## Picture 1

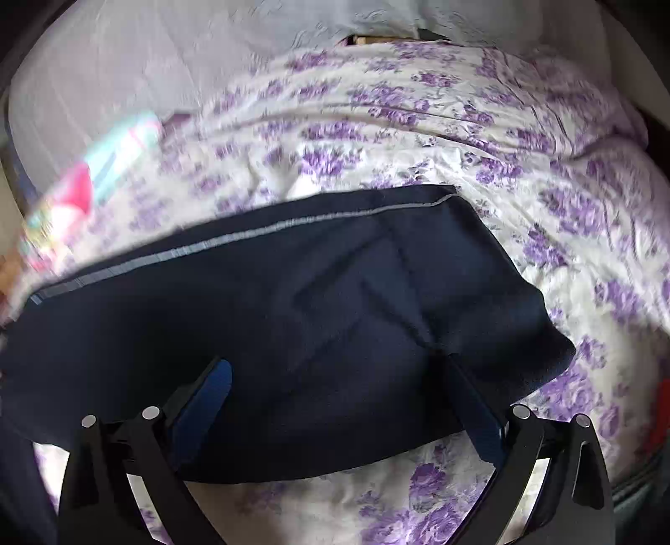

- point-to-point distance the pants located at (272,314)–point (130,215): 301 mm
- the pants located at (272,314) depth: 118 mm
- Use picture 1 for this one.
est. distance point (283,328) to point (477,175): 174 mm
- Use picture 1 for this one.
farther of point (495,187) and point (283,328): point (495,187)
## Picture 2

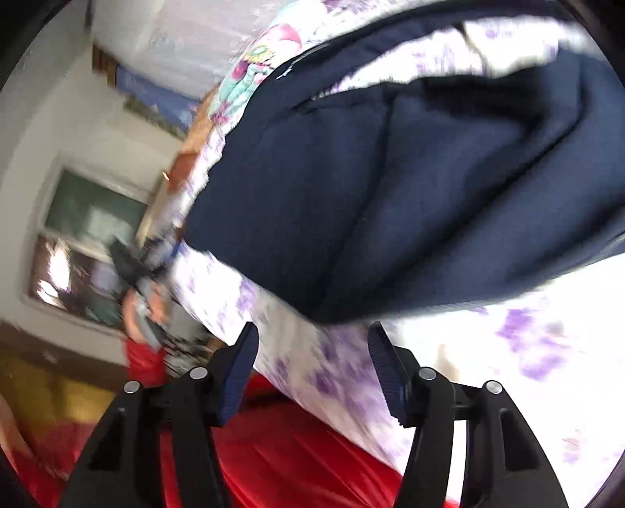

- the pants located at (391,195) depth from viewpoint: 143 mm
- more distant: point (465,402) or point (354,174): point (354,174)
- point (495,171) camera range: 103 mm
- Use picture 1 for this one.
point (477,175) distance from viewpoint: 163 mm
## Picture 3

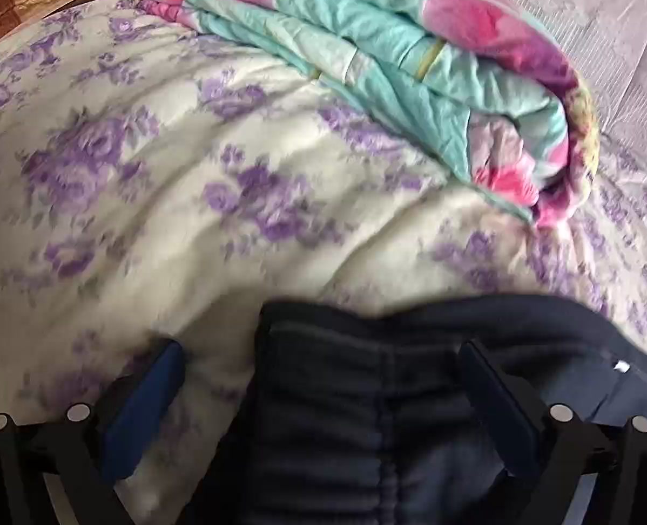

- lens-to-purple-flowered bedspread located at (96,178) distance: 111 mm
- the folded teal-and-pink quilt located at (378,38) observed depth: 174 mm
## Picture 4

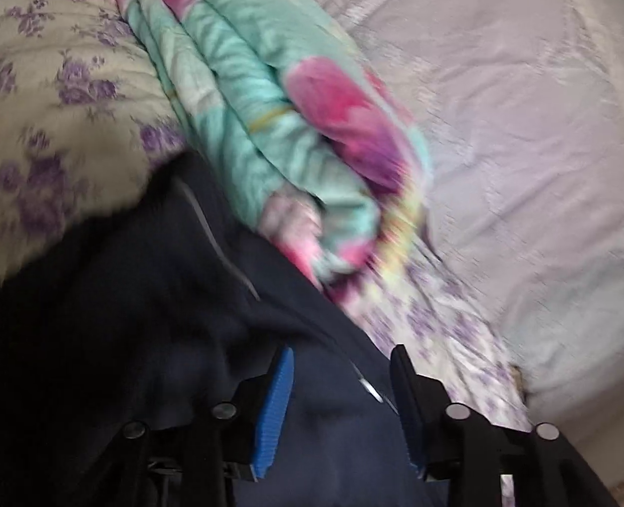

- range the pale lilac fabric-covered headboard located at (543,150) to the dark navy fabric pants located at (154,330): 643 mm
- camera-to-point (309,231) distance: 178 mm
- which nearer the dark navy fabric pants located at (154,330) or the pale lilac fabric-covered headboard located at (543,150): the dark navy fabric pants
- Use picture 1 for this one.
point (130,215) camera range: 254 mm
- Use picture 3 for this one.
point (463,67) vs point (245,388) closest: point (245,388)
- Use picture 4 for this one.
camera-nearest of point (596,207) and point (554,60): point (554,60)
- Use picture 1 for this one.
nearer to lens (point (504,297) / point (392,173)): point (504,297)
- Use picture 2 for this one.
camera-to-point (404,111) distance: 153 mm
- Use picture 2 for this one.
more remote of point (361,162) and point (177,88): point (177,88)
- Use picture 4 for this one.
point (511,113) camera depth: 434 mm
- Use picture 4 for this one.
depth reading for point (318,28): 212 mm
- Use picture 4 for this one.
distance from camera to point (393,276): 200 mm
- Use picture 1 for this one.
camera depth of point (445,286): 119 mm
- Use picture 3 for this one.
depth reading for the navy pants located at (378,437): 93 mm
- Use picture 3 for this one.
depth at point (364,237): 142 mm
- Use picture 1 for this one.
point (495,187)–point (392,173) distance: 80 mm
